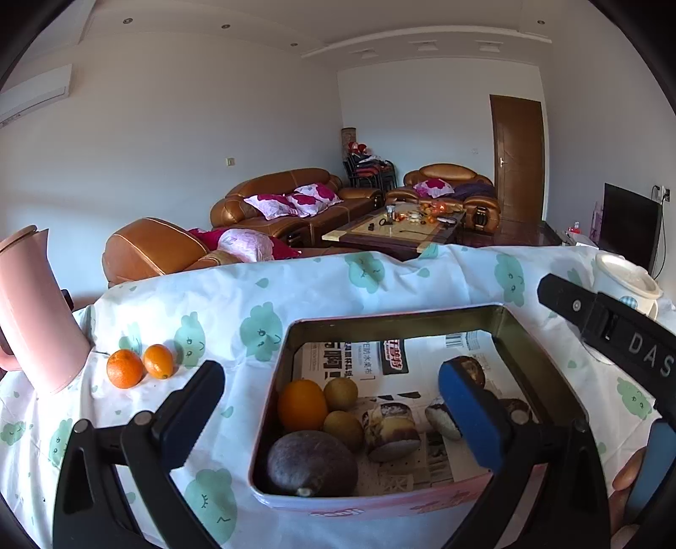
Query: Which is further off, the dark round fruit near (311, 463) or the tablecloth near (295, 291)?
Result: The tablecloth
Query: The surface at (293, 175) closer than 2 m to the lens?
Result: No
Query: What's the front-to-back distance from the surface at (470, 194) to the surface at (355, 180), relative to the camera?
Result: About 0.99 m
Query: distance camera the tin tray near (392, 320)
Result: About 0.22 m
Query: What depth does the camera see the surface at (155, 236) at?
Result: About 1.01 m
